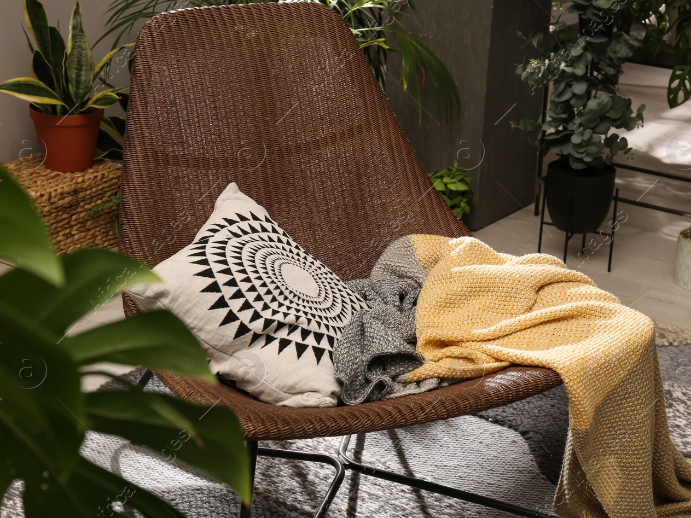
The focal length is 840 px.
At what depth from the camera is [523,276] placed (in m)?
1.68

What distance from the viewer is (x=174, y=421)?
400 millimetres

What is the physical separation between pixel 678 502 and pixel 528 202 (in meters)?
1.84

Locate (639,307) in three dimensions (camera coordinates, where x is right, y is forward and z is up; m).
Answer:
(0.91, 2.59, -0.15)

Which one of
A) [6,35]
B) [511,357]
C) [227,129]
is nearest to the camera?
[511,357]

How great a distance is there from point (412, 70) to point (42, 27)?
1.15 meters

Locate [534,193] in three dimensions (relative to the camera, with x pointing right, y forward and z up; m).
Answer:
(0.77, 3.41, 0.27)

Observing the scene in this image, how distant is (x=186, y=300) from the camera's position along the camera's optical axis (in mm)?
1447

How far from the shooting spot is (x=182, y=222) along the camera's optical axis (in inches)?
66.8

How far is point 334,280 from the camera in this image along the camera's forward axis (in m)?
1.69

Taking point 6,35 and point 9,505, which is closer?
point 9,505

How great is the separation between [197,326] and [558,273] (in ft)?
2.41

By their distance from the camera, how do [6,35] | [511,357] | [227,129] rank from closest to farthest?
1. [511,357]
2. [227,129]
3. [6,35]

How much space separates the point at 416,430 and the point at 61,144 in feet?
4.87

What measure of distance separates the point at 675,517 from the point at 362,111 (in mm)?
1097

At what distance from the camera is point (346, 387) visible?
147cm

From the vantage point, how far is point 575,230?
9.21ft

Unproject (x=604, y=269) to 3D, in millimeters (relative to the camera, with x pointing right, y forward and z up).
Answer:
(884, 2850, -37)

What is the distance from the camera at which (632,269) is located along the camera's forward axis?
9.36 feet

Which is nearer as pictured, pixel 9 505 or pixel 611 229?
pixel 9 505

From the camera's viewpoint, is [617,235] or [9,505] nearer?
[9,505]

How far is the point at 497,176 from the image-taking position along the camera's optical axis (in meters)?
3.16

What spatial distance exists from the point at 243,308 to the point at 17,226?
1149 millimetres
